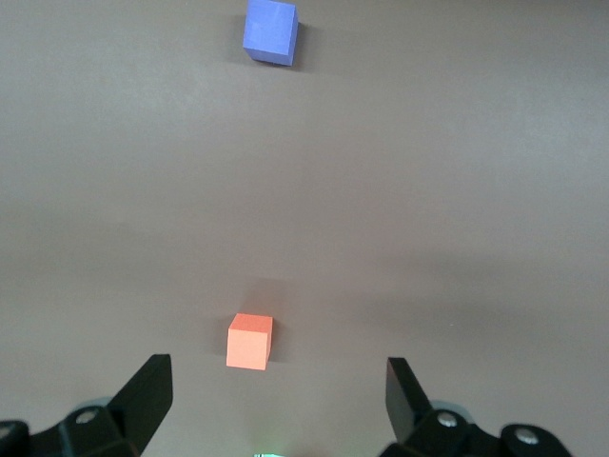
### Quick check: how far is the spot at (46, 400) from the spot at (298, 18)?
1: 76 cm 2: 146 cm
1

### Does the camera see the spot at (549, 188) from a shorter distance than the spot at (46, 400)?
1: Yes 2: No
1

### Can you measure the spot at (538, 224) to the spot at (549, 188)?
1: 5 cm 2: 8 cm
1

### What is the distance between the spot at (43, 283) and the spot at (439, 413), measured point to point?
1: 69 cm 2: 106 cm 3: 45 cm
1

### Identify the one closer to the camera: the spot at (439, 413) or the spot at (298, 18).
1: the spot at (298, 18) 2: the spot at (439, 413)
2

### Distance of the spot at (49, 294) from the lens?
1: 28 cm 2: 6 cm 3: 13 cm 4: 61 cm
4

